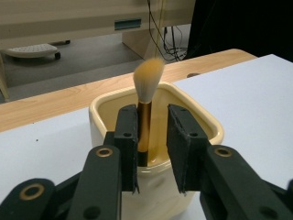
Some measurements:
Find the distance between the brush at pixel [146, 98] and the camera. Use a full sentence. The brush at pixel [146, 98] has a depth from the camera of 9.8 cm.
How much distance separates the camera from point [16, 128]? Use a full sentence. The depth at point [16, 128] is 26.2 cm.
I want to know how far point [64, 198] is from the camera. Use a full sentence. The image puts point [64, 198] at a depth of 6.3 cm.
